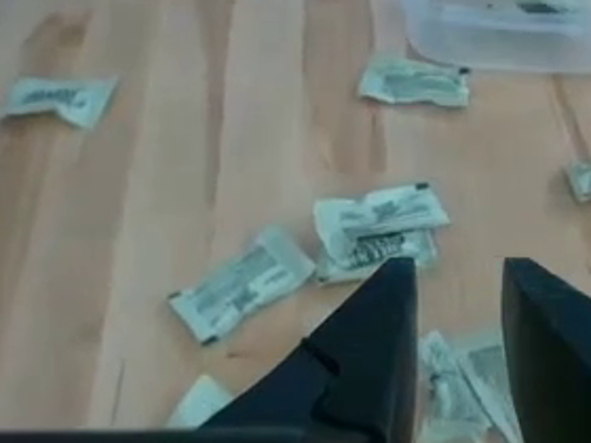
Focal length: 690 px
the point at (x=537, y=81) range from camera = 36.5 cm
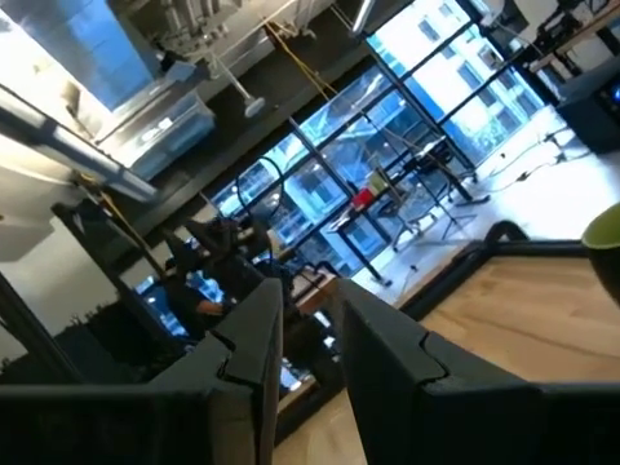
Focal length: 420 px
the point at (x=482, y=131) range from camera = 485.6 cm
